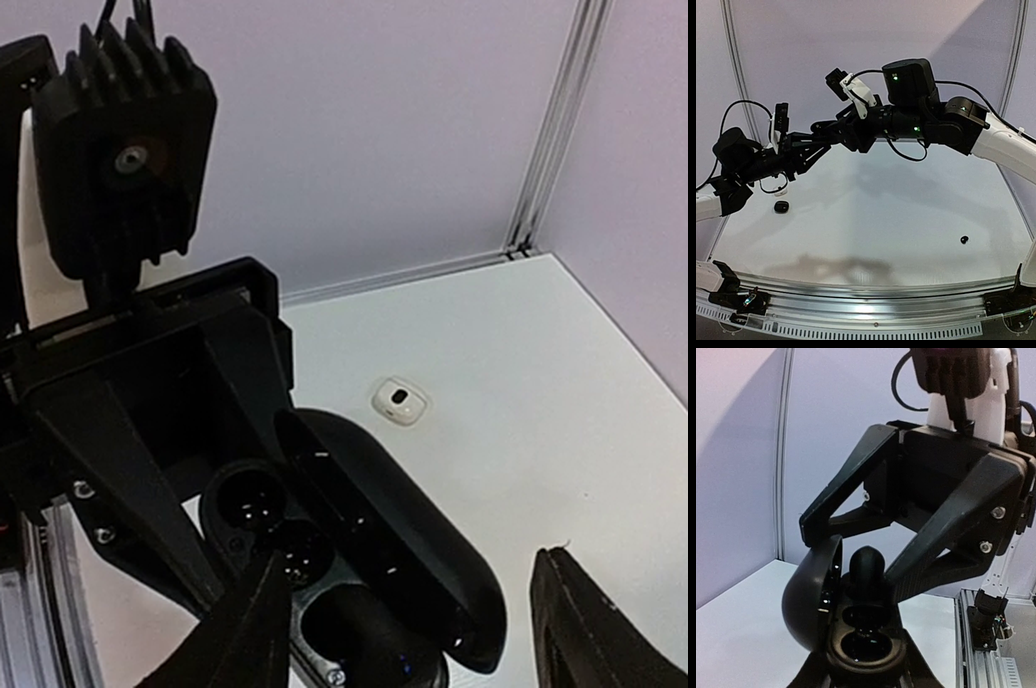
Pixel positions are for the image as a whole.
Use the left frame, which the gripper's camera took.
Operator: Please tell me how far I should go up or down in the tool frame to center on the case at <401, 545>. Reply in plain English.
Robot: You need 0.8 centimetres up.
